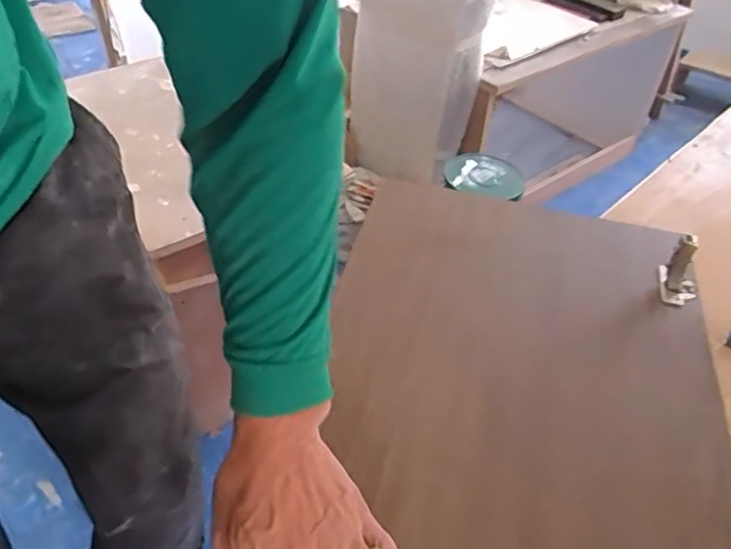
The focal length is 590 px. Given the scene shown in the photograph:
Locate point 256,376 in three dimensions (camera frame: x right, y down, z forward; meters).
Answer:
(-0.070, 0.066, 0.381)

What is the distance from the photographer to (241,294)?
0.38 meters

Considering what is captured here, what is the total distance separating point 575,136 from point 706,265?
1.37m

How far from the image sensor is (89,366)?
1.709 feet

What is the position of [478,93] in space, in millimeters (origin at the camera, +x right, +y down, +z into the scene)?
(272, -434, 1423)

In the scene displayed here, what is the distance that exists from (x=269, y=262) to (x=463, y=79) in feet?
3.85

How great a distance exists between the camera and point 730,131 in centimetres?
98.7

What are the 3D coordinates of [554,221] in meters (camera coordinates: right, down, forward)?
(0.257, -0.072, 0.805)

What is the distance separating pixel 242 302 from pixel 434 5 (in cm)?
110.5

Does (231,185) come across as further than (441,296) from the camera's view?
No

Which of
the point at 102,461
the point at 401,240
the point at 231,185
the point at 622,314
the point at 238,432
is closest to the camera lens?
the point at 231,185

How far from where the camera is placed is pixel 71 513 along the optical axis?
1.13 metres

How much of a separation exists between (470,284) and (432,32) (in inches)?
31.93

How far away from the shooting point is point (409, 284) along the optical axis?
708 millimetres

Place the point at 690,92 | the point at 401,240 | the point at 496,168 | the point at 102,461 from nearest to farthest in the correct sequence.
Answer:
1. the point at 102,461
2. the point at 401,240
3. the point at 496,168
4. the point at 690,92

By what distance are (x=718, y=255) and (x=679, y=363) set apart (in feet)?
1.17

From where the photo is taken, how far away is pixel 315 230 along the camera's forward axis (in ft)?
1.22

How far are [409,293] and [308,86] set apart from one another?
0.40 metres

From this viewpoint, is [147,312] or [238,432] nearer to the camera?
[238,432]

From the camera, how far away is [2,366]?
519 millimetres

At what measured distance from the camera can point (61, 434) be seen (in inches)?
22.95

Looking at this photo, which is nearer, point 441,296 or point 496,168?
point 441,296

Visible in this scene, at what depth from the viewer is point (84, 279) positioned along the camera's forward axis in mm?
504
